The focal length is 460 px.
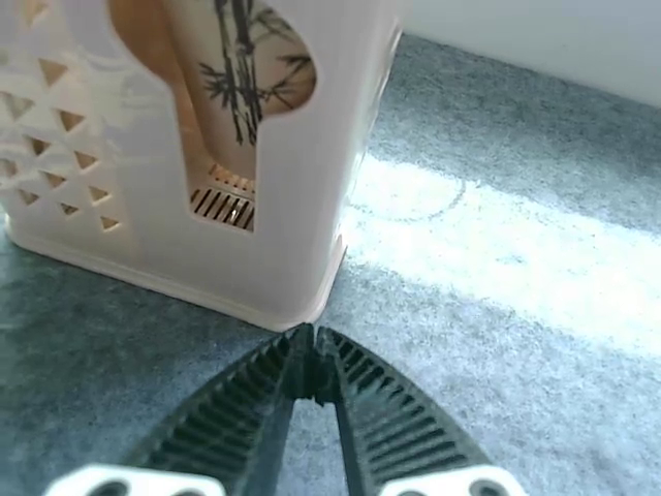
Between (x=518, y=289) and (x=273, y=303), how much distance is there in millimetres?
123

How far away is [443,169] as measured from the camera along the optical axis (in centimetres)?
27.6

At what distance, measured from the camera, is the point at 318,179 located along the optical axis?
0.127 metres

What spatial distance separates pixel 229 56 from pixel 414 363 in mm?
138

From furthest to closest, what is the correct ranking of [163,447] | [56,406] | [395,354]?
[395,354], [56,406], [163,447]

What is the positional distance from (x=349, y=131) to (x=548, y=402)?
0.146m

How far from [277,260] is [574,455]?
0.452 ft

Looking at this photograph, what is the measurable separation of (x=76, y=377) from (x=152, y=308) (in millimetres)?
36

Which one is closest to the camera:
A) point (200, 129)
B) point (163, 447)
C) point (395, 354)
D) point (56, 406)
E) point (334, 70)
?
point (163, 447)

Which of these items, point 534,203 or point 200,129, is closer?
point 200,129

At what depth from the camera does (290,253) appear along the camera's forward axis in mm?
155

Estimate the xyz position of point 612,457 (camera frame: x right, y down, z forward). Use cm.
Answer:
(10.7, 8.2, 18.4)

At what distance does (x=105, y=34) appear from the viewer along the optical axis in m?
0.107

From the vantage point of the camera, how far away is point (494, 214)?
26.0cm

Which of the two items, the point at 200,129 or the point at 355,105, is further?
the point at 200,129

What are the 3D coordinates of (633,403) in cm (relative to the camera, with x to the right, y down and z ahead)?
(12.5, 6.6, 20.1)

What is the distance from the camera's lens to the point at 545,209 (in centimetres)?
27.0

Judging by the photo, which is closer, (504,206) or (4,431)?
(4,431)

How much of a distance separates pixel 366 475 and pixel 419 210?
0.187 m

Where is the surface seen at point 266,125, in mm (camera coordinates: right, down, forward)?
(-19, -30, 115)

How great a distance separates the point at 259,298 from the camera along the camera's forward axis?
0.596 feet

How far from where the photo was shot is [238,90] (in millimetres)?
115

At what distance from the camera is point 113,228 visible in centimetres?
17.2
